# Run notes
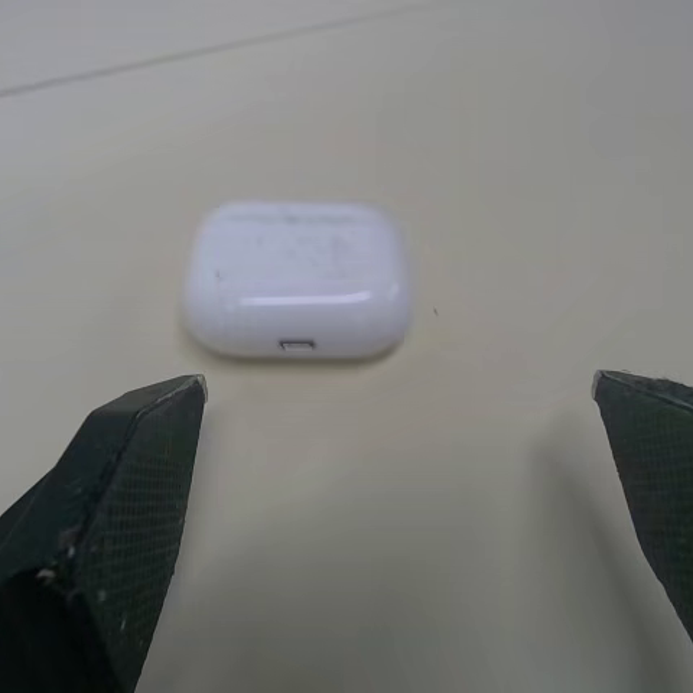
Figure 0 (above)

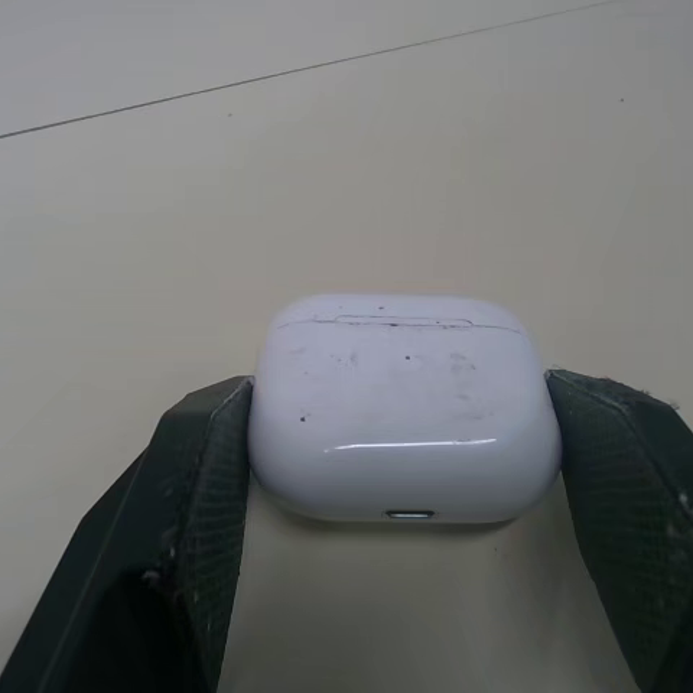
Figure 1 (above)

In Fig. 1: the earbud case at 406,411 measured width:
48 mm
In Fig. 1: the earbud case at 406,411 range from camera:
86 mm
